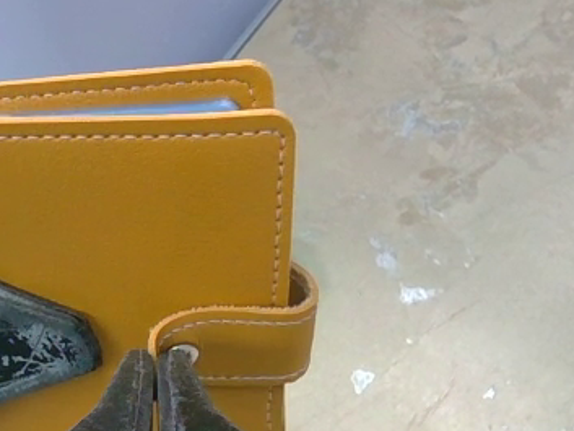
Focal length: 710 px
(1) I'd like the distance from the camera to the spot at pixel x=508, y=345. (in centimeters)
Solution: Approximately 46.7 cm.
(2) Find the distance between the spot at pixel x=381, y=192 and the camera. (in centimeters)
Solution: Somewhere near 56.8 cm.
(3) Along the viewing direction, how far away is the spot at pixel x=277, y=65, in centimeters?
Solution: It's roughly 69.5 cm from the lens.
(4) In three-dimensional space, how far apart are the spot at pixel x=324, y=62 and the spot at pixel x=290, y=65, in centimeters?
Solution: The distance is about 3.6 cm.
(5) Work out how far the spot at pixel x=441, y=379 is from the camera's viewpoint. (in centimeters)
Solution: 47.5 cm.
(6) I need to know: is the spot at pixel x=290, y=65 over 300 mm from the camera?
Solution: yes
